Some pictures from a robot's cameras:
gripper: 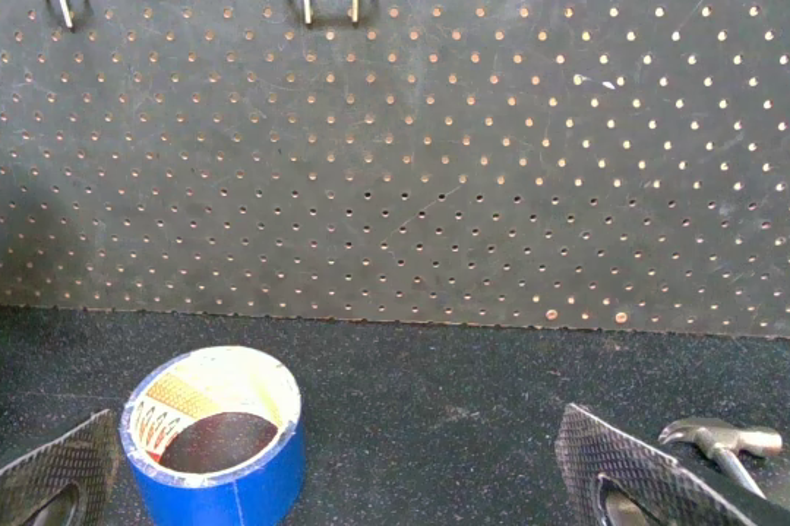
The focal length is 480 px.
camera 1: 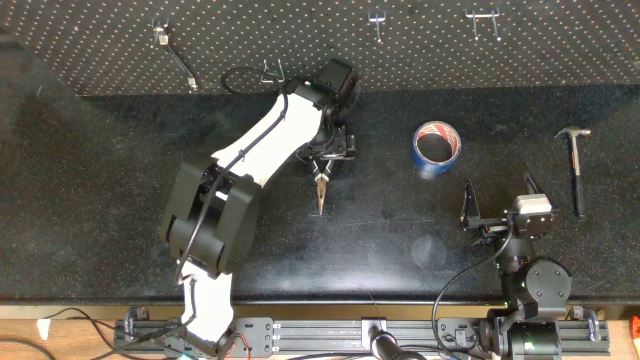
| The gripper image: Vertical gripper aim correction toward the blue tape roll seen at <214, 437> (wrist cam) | down |
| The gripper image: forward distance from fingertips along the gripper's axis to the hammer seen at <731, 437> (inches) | 4.7 |
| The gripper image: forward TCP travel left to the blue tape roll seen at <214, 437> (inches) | 5.1 |
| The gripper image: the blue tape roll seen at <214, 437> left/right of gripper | left |
